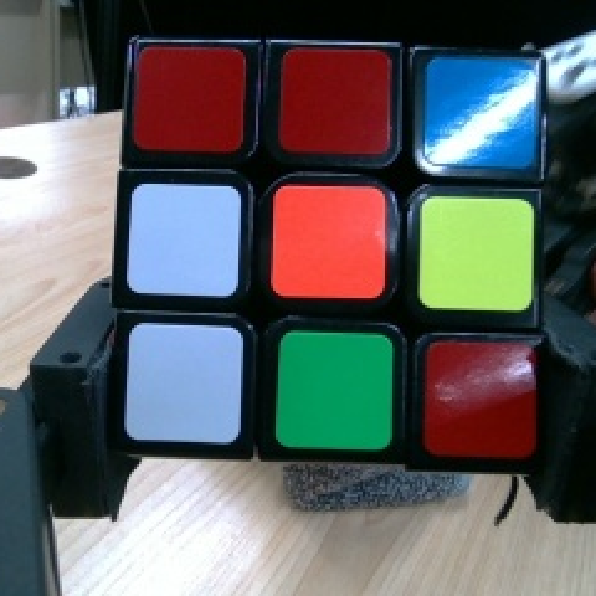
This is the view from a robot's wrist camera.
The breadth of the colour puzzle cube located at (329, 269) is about 2.4 inches.
